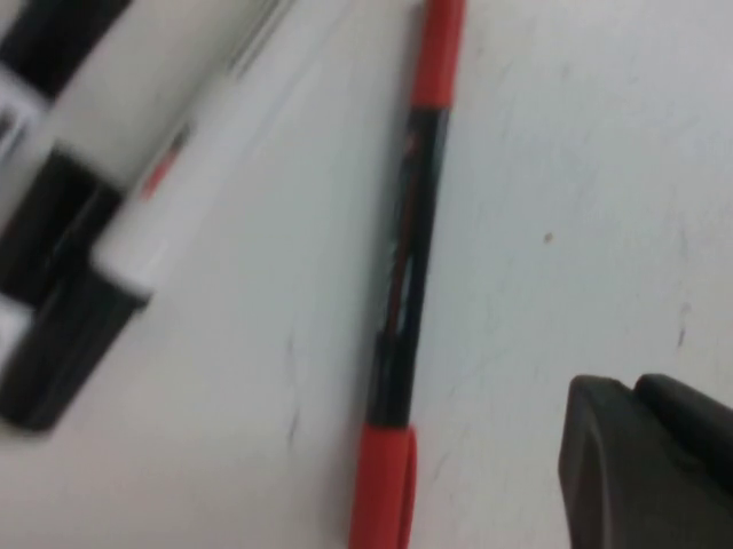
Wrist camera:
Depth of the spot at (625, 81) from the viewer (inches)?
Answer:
6.4
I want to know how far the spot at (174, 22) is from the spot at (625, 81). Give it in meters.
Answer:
0.102
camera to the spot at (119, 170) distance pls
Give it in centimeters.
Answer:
14.6
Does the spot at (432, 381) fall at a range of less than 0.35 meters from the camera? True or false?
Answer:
true
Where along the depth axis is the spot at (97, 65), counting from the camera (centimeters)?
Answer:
14.3
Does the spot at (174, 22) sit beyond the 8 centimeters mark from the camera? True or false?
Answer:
true
